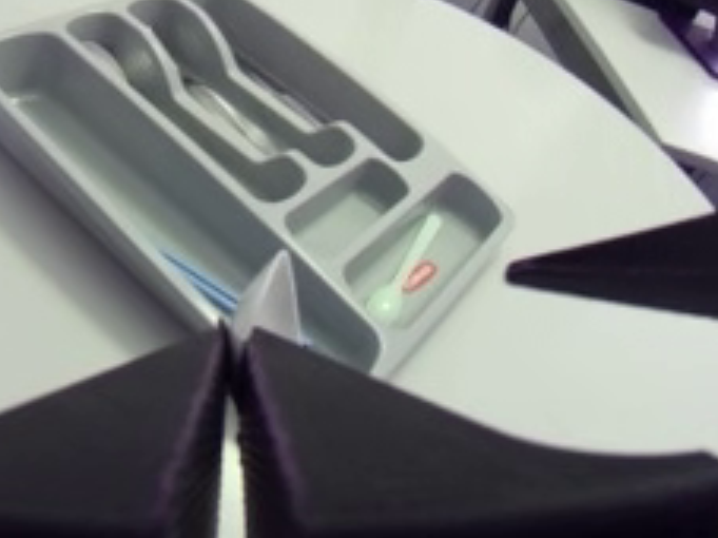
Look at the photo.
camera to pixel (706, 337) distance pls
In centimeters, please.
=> 63.2 centimeters.
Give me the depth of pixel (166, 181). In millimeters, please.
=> 477 millimeters.
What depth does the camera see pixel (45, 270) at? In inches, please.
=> 16.2 inches.
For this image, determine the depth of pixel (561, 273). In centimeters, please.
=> 15.0 centimeters.
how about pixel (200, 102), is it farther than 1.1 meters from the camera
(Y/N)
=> N.
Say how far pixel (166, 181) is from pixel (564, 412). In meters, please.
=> 0.328 meters.
